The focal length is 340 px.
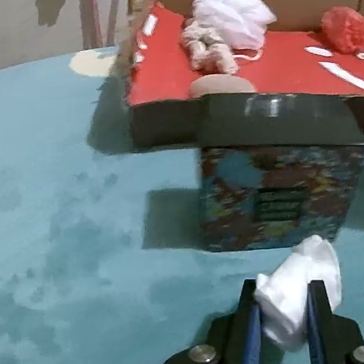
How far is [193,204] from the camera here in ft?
0.618

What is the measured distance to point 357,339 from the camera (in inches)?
2.77

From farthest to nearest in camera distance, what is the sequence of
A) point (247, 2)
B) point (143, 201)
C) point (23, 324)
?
point (247, 2), point (143, 201), point (23, 324)

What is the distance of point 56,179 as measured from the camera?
21.8 cm

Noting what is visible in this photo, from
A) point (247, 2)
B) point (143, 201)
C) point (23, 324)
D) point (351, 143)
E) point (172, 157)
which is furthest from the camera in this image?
point (247, 2)

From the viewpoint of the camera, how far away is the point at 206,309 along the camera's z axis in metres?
0.141

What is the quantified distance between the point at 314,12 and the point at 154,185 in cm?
35.2

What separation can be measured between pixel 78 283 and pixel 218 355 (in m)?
0.102

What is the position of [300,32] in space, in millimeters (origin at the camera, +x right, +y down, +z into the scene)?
(149, -210, 412)

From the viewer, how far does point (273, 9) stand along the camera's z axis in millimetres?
394

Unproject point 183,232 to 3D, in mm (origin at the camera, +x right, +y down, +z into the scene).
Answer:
(1, 26, 174)

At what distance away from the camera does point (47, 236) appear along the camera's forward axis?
18.1 cm

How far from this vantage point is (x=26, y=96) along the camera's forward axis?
1.074ft

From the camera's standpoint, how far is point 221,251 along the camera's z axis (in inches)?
6.41

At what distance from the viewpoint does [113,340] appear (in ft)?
0.440

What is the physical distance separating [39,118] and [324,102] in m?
0.244

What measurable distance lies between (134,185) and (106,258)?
0.053 metres

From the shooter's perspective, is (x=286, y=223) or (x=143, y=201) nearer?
(x=286, y=223)

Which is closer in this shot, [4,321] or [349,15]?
[4,321]

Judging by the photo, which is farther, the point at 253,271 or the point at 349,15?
the point at 349,15

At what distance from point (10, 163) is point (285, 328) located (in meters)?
0.229

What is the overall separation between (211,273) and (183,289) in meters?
0.015

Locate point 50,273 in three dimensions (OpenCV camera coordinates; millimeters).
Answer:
(-71, 44, 163)
